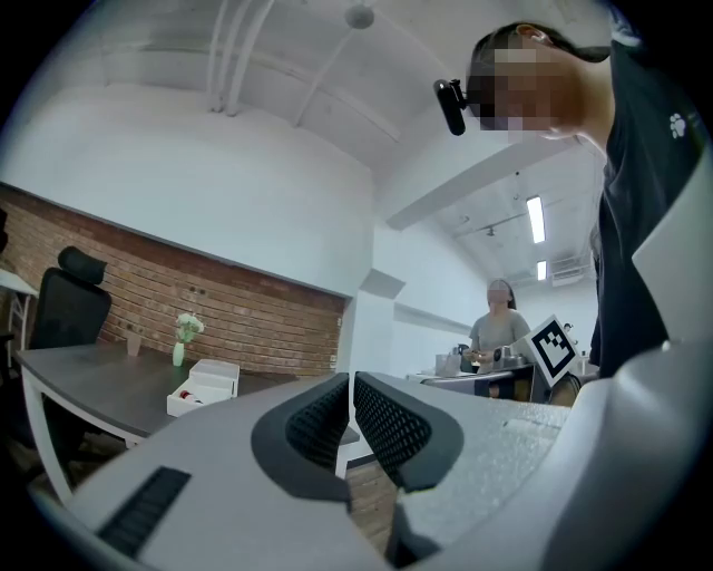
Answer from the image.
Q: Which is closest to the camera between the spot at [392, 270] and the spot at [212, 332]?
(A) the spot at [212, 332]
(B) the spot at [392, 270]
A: (A) the spot at [212, 332]
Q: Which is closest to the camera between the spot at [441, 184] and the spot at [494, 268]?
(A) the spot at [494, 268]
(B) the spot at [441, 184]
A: (B) the spot at [441, 184]
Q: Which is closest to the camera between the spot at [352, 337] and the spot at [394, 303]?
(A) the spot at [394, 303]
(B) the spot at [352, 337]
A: (B) the spot at [352, 337]
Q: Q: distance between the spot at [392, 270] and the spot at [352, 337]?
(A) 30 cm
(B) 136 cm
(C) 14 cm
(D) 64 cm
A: (D) 64 cm
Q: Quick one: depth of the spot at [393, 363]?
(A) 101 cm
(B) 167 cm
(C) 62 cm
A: (B) 167 cm
